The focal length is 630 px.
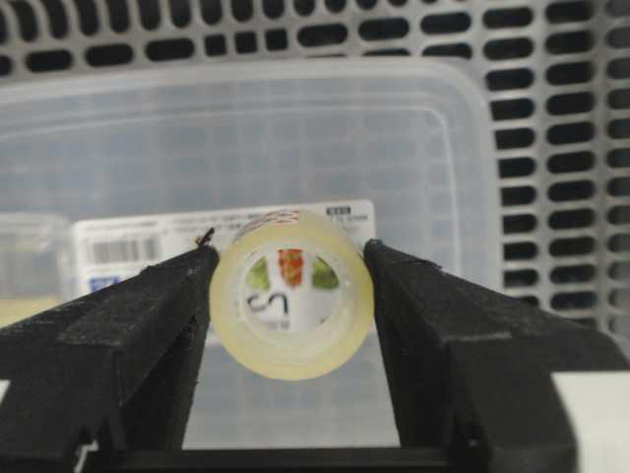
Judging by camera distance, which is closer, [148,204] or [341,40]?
[148,204]

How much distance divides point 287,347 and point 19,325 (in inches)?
2.48

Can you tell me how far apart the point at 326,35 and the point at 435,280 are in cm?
21.1

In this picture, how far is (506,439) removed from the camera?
0.071 m

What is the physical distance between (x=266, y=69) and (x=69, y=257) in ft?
0.326

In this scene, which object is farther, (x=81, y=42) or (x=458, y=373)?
(x=81, y=42)

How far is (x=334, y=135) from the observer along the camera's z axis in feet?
0.760

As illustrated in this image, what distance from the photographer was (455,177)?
0.234 meters

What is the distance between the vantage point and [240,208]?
9.30 inches

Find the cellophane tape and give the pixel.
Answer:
(292, 294)

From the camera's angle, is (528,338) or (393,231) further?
(393,231)

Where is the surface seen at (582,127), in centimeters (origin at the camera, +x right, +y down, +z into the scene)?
(13.9, -5.2, 31.0)

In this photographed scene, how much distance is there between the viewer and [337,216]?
0.775 ft

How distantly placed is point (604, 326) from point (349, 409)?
0.519ft

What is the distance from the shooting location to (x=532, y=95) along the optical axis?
0.997ft

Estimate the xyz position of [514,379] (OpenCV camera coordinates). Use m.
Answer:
(0.029, 0.020, 0.085)

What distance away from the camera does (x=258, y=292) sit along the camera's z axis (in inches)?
9.44

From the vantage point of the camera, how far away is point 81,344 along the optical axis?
3.90 inches

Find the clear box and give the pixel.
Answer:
[296, 129]
